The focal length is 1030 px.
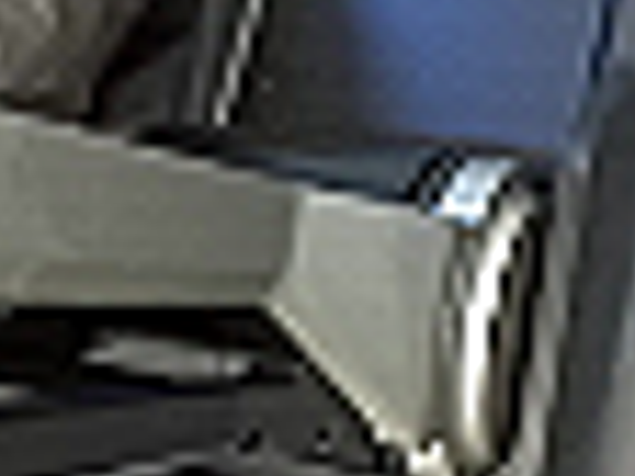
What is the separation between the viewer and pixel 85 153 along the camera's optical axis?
22.1 centimetres

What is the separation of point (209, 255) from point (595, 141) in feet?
0.714

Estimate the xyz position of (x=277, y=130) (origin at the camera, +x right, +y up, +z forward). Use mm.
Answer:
(-17, 50, 497)

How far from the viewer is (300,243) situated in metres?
0.290

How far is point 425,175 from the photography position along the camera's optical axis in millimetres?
378

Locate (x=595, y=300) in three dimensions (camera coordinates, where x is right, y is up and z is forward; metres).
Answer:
(0.118, -0.026, 0.423)

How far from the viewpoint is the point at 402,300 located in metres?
0.336

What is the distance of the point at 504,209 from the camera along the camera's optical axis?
14.64 inches

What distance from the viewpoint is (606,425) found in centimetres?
41.9

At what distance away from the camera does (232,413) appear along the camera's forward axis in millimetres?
272

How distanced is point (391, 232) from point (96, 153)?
0.132m

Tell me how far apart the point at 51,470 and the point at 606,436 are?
26.6 cm

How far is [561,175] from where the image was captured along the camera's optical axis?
40.8cm

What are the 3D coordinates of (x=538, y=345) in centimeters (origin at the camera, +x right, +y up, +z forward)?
(8.6, -4.2, 38.9)

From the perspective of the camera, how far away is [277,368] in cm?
29.3

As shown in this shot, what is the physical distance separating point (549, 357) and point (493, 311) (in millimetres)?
59
